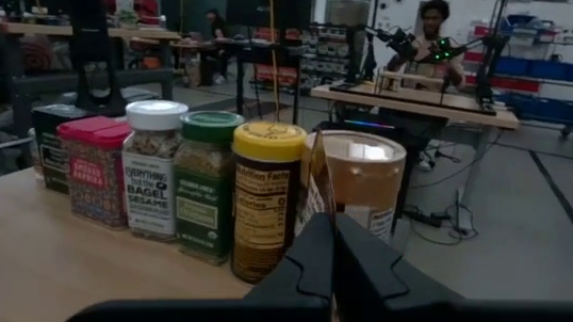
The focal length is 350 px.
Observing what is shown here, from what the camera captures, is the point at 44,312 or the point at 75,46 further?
the point at 75,46

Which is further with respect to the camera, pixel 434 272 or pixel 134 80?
pixel 134 80

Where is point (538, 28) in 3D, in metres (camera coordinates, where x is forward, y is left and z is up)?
(4.420, -3.280, 1.727)

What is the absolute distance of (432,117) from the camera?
7.233ft

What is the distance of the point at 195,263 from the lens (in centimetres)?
25.7

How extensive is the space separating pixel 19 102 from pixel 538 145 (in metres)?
5.261

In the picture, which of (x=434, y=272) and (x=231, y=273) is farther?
(x=434, y=272)

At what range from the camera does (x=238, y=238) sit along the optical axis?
0.233 metres

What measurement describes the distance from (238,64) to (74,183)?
2723mm

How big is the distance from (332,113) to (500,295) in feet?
5.053

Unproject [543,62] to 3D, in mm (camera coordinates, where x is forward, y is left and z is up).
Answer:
(4466, -3392, 1300)

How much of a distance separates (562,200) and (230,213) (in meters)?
3.388

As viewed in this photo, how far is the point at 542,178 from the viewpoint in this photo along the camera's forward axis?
10.418 feet

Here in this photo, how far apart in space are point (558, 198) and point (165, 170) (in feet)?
11.206

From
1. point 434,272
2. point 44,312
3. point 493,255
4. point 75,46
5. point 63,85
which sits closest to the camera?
point 44,312

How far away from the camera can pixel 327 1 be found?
201.83 inches

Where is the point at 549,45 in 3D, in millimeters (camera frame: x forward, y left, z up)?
(4456, -3454, 1521)

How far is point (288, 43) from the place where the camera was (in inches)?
97.50

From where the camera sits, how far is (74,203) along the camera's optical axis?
0.303 meters

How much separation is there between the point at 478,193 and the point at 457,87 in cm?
94.2

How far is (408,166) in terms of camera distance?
1.918m

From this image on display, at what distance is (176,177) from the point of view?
24.6cm

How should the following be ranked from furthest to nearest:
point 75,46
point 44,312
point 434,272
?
point 434,272 > point 75,46 > point 44,312
